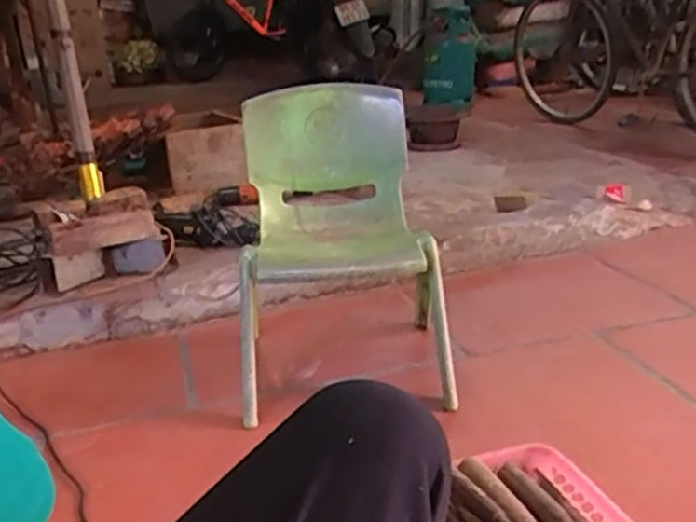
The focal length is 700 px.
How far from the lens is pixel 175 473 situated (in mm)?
1076

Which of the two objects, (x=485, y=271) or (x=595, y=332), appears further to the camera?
(x=485, y=271)

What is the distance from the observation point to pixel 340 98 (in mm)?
1245

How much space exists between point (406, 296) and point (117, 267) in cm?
67.2

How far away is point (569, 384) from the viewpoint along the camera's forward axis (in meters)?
1.241

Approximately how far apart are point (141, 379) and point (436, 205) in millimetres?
1091

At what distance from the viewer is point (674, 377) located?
4.002 ft

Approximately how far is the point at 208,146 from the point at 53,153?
52.3 centimetres

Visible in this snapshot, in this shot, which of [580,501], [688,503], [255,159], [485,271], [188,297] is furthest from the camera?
[485,271]

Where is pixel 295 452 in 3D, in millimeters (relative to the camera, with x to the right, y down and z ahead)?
(-32, 117, 428)

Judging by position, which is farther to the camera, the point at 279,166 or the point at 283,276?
the point at 279,166

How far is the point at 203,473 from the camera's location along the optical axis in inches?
42.06

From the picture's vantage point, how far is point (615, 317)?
1.432 meters

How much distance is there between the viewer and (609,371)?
1271 mm

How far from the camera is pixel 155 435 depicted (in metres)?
1.139

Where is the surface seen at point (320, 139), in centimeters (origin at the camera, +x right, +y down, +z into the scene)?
(-4.9, -22.1, 127.6)

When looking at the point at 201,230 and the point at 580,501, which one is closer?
the point at 580,501

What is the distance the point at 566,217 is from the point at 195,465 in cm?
114.6

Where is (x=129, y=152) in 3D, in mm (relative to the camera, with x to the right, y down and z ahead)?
(-812, -402, 2587)

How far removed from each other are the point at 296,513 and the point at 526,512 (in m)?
0.489

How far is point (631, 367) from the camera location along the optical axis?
50.03 inches

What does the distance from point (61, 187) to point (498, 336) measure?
1592mm

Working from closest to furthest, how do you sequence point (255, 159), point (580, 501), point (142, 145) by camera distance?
1. point (580, 501)
2. point (255, 159)
3. point (142, 145)
